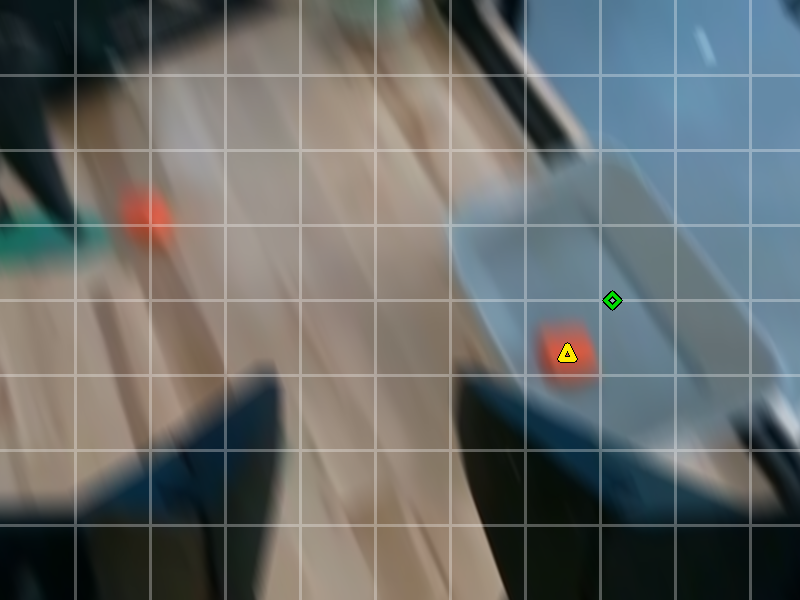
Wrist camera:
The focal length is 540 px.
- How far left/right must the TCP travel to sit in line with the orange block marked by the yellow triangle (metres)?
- right by 0.163 meters
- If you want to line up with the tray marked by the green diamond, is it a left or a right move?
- right
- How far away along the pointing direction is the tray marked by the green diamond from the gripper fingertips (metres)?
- 0.304 meters
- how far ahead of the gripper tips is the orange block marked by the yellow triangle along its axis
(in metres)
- 0.254 meters
